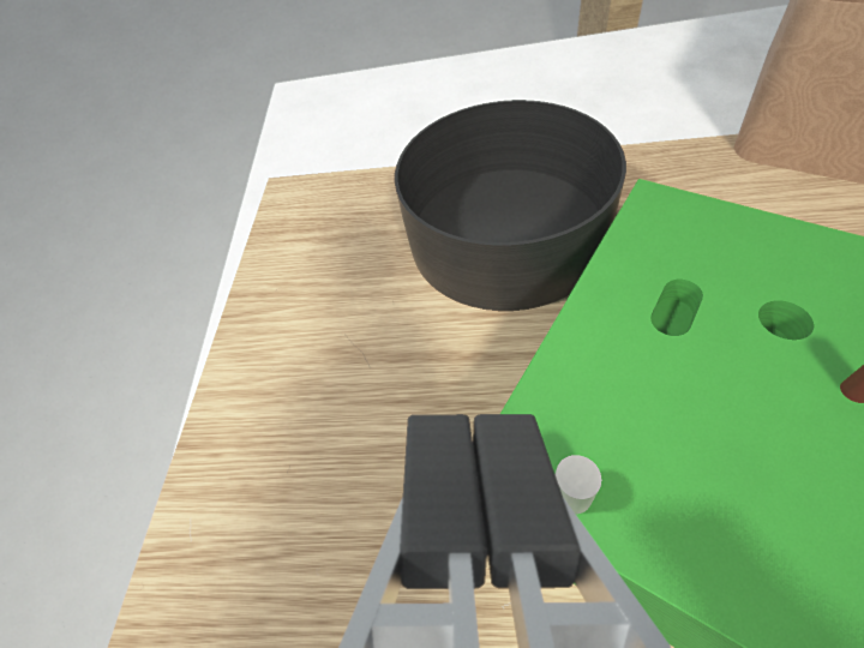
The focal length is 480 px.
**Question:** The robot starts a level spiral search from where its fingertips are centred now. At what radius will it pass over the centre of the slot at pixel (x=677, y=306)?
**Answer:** 11.0 centimeters

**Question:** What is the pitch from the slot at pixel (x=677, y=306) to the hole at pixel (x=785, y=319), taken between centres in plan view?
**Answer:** 3.7 centimeters

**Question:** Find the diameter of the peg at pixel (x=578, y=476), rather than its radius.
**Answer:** 1.2 centimeters

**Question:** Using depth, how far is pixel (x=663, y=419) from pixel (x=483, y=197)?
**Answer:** 19.4 centimeters

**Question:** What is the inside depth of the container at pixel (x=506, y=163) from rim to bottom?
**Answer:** 4.8 centimeters

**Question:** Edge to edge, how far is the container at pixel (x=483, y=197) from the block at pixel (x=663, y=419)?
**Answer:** 0.5 centimeters

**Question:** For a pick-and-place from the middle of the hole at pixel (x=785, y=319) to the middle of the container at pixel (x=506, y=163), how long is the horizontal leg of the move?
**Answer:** 14.4 centimeters

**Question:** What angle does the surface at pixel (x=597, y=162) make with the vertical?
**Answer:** 1°

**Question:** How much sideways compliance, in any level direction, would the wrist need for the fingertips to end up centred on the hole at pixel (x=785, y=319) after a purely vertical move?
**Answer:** 13.3 centimeters

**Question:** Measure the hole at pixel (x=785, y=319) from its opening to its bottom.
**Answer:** 1.6 centimeters

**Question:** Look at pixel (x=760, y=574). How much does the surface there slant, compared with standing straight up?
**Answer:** 90°

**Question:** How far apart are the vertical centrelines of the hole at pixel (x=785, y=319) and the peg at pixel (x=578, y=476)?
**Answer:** 10.5 centimeters

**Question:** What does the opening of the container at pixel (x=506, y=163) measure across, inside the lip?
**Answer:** 11.6 centimeters

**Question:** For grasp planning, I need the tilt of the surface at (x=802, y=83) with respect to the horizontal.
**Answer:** 90°

